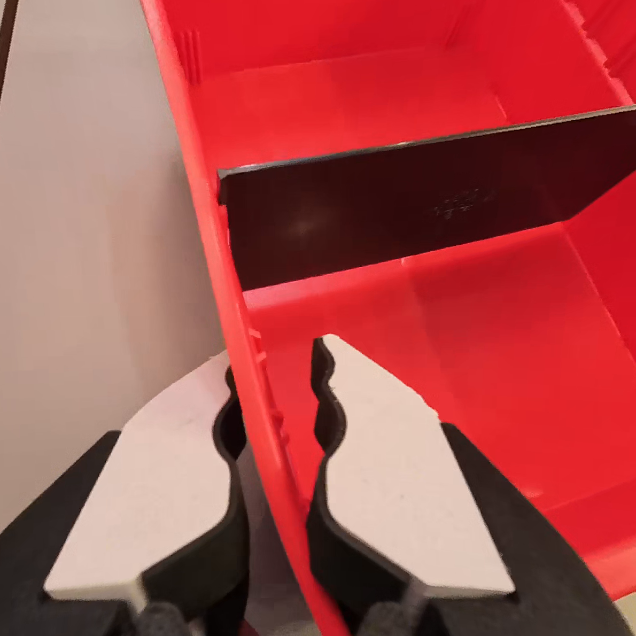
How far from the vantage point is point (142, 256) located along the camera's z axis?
0.743 ft

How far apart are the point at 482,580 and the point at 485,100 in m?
0.276

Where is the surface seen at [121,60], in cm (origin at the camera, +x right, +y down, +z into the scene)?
(-12.6, -15.8, 28.8)

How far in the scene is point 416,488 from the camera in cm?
7.6

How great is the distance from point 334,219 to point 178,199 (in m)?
0.125

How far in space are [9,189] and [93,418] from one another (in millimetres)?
133

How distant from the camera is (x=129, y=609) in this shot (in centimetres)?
5.3

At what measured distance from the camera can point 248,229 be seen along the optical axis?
148 mm

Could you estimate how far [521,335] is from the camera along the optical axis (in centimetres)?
22.2

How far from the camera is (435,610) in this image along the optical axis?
5.7 centimetres

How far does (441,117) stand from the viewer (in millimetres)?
267

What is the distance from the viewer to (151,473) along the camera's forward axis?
0.245ft

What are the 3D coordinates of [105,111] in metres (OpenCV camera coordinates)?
(-0.128, -0.119, 0.265)

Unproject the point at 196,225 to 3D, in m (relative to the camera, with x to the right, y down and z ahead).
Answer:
(-0.070, -0.049, 0.245)

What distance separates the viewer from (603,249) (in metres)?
0.234
